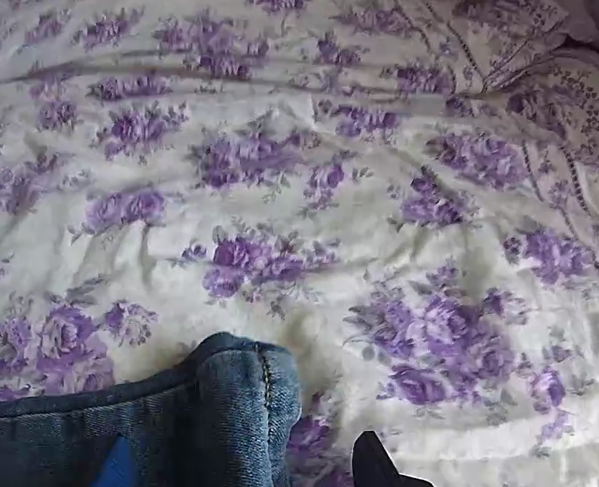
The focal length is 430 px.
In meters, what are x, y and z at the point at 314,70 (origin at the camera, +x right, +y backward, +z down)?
(0.015, -0.327, -0.138)

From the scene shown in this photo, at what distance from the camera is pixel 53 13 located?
33.8 cm

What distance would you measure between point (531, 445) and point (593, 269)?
0.121m

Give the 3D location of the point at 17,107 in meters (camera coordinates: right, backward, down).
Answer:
(-0.229, -0.300, -0.128)

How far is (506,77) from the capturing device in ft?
1.138

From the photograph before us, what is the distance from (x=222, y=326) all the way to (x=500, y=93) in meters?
0.330

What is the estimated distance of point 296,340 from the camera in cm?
15.8

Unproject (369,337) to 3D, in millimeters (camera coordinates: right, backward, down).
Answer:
(27, -160, 35)

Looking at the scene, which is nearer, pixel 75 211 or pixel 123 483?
pixel 123 483

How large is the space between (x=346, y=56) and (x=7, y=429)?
13.50 inches

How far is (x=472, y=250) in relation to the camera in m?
0.201

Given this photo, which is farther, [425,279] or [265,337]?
[425,279]

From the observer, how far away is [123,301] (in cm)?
16.4

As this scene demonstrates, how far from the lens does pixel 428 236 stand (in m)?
0.207

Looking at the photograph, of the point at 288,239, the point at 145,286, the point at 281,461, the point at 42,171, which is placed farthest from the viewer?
the point at 42,171

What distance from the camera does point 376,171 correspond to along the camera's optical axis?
246 mm

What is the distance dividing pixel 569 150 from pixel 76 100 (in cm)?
38.0

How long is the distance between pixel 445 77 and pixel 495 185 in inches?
5.47

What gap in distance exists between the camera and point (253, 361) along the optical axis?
0.407 feet

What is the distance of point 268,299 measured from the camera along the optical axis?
0.564 ft

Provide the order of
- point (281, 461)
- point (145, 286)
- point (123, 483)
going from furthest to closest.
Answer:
point (145, 286) → point (281, 461) → point (123, 483)

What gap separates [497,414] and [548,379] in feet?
0.106

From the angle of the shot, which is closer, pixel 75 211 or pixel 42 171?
pixel 75 211
